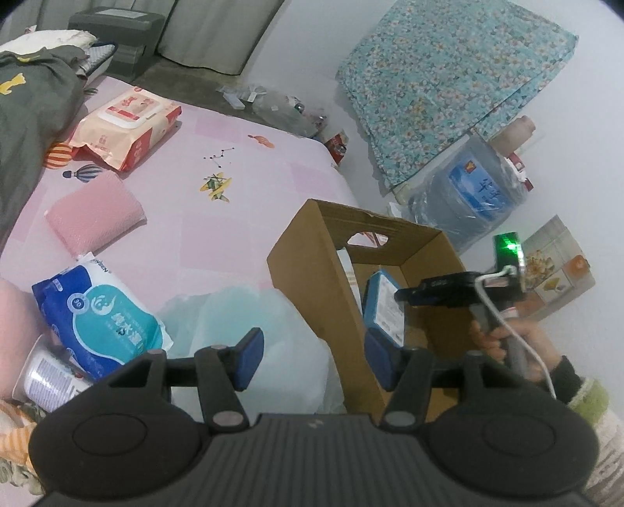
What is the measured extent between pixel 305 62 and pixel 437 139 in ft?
3.966

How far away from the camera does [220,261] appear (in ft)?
1.143

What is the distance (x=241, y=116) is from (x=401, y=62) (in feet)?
3.235

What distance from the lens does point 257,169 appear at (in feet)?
1.632

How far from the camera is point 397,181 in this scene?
4.184ft

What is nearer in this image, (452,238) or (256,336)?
(256,336)

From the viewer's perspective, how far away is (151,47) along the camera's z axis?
3.963ft

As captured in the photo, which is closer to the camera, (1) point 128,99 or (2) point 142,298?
(2) point 142,298

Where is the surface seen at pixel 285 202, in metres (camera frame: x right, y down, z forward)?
(-0.051, -0.110, 0.484)

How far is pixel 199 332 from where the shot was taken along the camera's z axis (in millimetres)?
194

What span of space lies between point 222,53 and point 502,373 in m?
2.393

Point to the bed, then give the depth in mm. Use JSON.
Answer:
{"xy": [234, 234], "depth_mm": 384}

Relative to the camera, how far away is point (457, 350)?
0.432 m

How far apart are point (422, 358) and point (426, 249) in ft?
1.449

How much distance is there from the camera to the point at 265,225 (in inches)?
16.83

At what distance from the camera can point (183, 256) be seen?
32.2 cm

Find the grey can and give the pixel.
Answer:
(46,374)

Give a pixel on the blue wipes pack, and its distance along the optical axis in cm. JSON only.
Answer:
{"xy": [105, 316], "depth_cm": 19.5}

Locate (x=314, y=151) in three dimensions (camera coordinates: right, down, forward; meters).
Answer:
(-0.001, -0.277, 0.658)

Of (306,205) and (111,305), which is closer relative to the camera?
(111,305)
